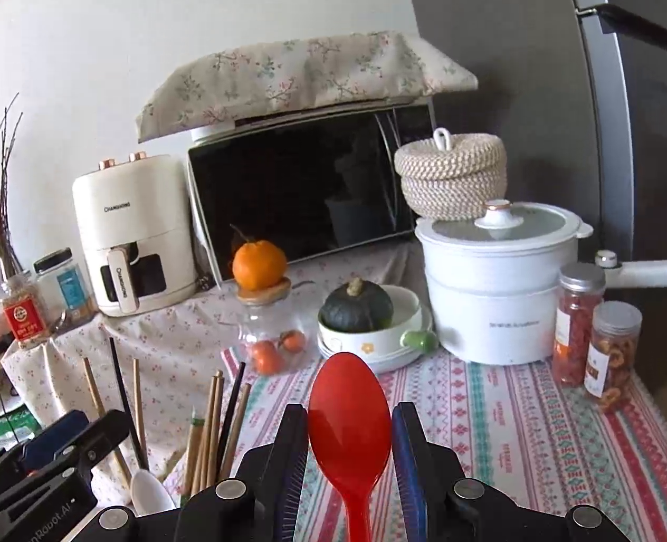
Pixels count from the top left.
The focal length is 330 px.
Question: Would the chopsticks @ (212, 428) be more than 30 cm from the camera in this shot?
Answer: No

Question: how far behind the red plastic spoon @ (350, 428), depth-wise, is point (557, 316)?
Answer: Seen from the camera, point (557, 316) lies further off than the red plastic spoon @ (350, 428) by about 30.2 cm.

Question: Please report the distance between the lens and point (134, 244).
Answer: Point (134, 244) lies at roughly 66.6 cm from the camera.

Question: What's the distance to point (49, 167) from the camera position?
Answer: Point (49, 167) lies at roughly 78.1 cm from the camera.

